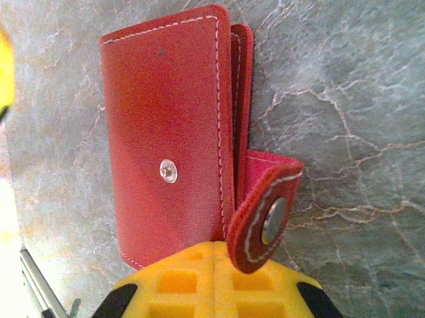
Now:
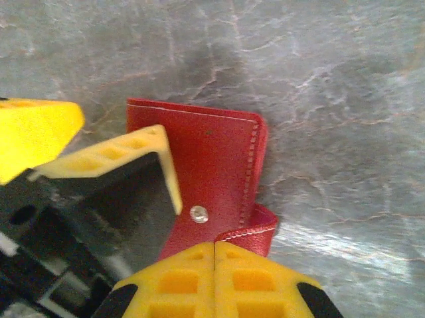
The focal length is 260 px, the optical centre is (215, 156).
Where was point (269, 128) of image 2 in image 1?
[252, 33]
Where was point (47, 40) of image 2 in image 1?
[78, 30]
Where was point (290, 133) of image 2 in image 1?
[279, 27]
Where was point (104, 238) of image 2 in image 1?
moved
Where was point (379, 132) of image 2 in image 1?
out of view
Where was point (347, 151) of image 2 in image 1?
[368, 19]
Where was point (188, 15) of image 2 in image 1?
out of view
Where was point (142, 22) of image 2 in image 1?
out of view
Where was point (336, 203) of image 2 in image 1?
[363, 121]
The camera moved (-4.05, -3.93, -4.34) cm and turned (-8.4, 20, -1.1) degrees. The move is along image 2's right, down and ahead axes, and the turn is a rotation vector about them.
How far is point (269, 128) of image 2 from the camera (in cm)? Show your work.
Match in image 1: (252, 33)
Lens distortion: small
Corrected for the turn = (252, 33) rotated by (8.4, -20, 1.1) degrees = (162, -19)
Parallax in y = -19 - 128 = -147 px
Pixels from centre = -19 - 156 = -175 px
Depth = (focal length * move down - pixels from centre * move ahead) / parallax = (260 * (-3.93) - (-175) * (-4.34)) / (-147) = (-1021.8 - 759.5) / (-147) = -1781.3 / (-147) = 12.1 cm
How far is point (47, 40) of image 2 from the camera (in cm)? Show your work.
Match in image 1: (78, 30)
Lens distortion: small
Corrected for the turn = (78, 30) rotated by (8.4, -20, 1.1) degrees = (-95, -82)
Parallax in x = -95 - 47 = -142 px
Pixels from centre = -95 - 215 = -310 px
Depth = (focal length * move right - pixels from centre * move ahead) / parallax = (260 * (-4.05) - (-310) * (-4.34)) / (-142) = (-1053 - 1345.4) / (-142) = -2398.4 / (-142) = 16.9 cm
